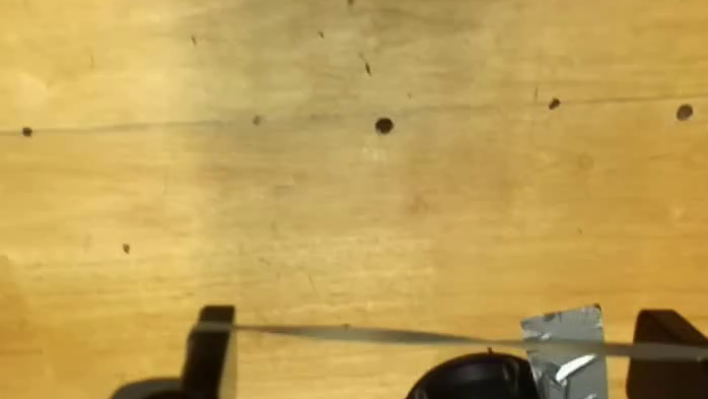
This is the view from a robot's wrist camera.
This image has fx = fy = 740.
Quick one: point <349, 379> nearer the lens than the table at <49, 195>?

No

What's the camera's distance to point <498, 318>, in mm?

466

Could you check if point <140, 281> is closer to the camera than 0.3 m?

No

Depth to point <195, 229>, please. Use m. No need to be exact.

0.43

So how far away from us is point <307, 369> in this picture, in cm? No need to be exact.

48

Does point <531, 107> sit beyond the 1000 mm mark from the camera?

No

